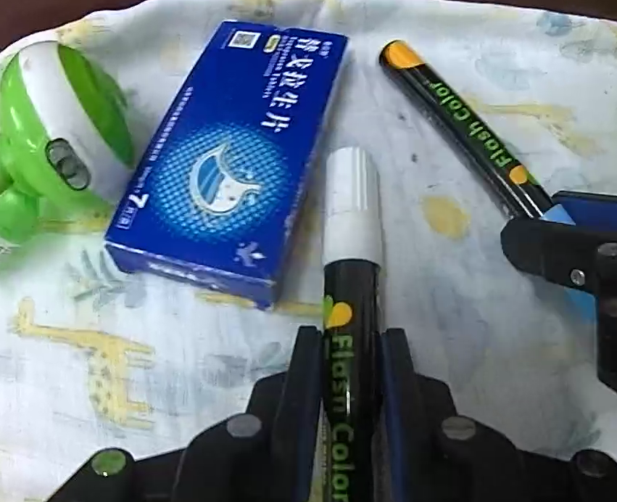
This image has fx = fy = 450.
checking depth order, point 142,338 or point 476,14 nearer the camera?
The closer one is point 142,338.

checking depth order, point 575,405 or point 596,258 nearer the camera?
The closer one is point 596,258.

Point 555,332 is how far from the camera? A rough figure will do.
Somewhere near 13 cm.

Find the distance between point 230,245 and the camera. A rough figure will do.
I'd estimate 12 cm.

